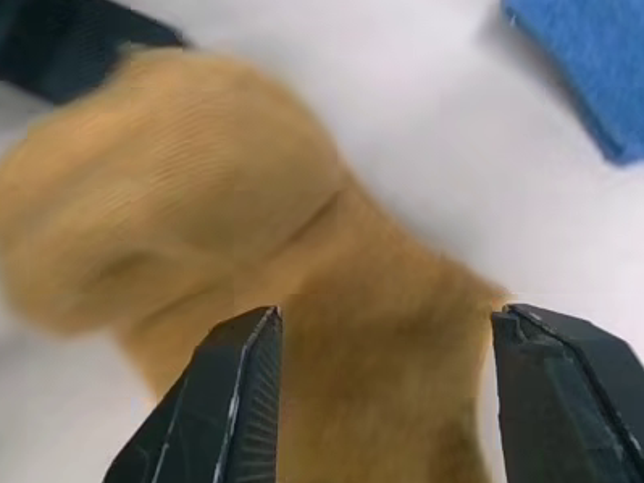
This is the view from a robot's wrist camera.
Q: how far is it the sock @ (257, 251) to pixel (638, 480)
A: That's roughly 3.3 inches.
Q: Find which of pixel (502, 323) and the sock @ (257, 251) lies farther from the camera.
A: The sock @ (257, 251) is further away.
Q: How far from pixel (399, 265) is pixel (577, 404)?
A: Around 2.7 inches.
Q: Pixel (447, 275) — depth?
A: 5.3 inches from the camera.
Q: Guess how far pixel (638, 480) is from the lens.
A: Roughly 2.3 inches from the viewpoint.
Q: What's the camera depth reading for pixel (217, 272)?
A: 4.9 inches or so.
